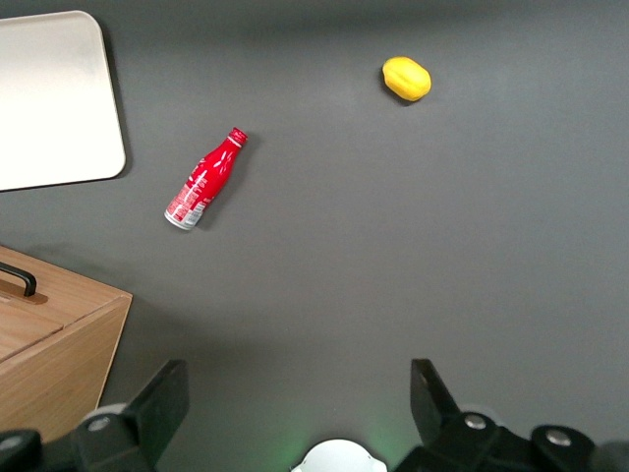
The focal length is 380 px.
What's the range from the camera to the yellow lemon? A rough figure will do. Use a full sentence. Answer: The yellow lemon is at a depth of 58 cm.
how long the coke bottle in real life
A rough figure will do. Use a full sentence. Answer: Taking its longest dimension, the coke bottle measures about 19 cm.
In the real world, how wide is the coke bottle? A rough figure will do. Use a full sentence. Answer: The coke bottle has a width of 5 cm.
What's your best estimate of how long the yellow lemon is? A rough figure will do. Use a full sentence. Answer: Taking its longest dimension, the yellow lemon measures about 8 cm.
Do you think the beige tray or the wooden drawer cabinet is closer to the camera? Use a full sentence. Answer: In the comparison between the beige tray and the wooden drawer cabinet, the closer to the camera is the wooden drawer cabinet.
